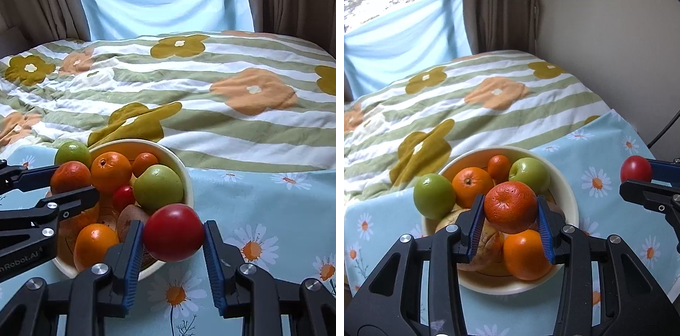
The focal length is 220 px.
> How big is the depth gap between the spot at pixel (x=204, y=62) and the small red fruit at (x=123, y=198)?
55.0 centimetres
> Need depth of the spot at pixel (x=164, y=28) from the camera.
126.9 centimetres
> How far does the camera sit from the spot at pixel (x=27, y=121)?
85.2 centimetres
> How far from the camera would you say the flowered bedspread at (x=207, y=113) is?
59.8 centimetres
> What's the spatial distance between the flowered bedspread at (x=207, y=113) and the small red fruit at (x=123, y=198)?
42.4 centimetres
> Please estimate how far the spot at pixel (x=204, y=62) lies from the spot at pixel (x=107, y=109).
42.2 centimetres
